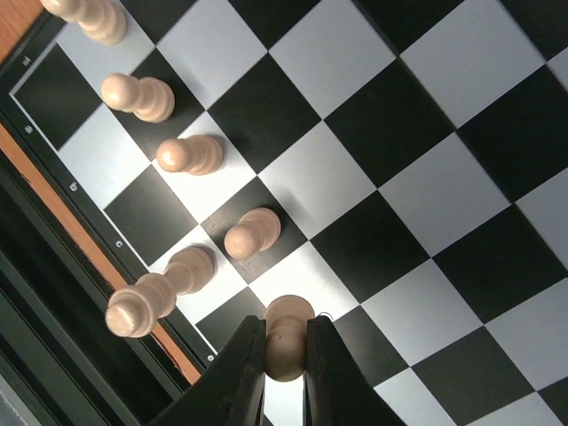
dist the spot at pixel (335, 59) to the spot at pixel (26, 167) (inches): 6.2
closest to lens, the spot at pixel (348, 366) or the spot at pixel (420, 266): spot at pixel (348, 366)
estimated 3D distance, the spot at pixel (484, 74) to the spot at pixel (9, 169) (inches): 9.7
lens-to-spot at pixel (484, 74) distance (inches): 4.4
